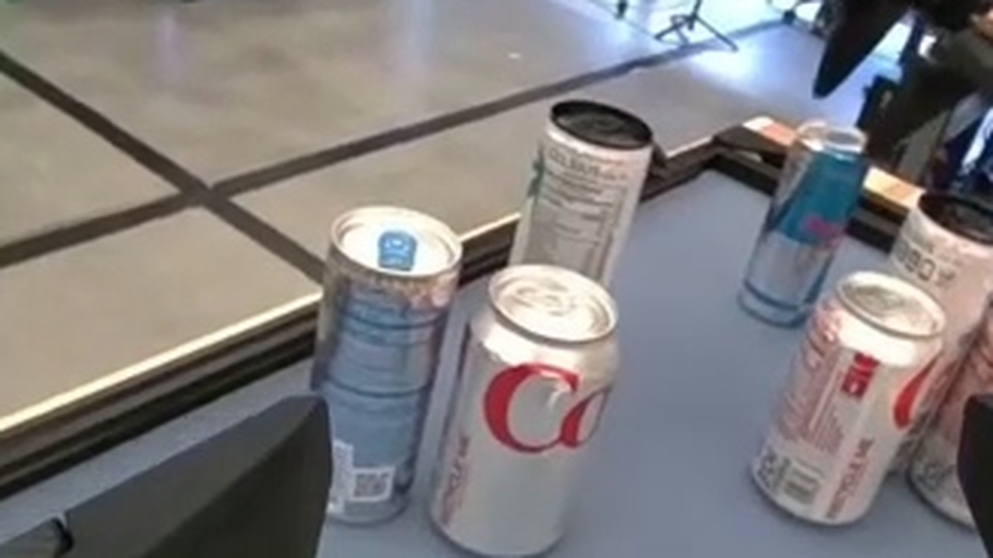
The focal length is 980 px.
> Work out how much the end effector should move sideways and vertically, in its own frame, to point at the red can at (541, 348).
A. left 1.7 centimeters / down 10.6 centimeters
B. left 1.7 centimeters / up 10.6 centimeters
A
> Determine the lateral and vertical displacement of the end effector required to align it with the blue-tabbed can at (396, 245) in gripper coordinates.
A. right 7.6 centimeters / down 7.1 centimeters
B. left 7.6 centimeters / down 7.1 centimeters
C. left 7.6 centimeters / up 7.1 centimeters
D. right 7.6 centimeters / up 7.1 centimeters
B
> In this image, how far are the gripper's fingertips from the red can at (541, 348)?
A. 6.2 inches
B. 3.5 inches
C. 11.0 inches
C
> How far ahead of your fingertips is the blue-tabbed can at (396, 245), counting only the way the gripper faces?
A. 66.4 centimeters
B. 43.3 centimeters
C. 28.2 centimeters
C
